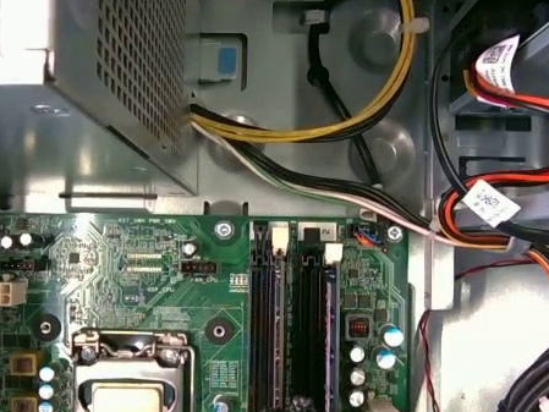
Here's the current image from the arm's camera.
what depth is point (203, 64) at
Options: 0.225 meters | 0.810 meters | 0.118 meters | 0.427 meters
0.225 meters
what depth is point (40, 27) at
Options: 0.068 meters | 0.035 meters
0.068 meters
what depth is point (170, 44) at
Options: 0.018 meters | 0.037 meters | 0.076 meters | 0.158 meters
0.158 meters
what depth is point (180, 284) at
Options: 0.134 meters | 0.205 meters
0.205 meters
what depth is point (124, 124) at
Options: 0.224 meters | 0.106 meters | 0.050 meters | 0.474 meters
0.106 meters
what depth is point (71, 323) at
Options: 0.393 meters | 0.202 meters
0.202 meters
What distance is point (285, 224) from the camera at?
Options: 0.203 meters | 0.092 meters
0.203 meters
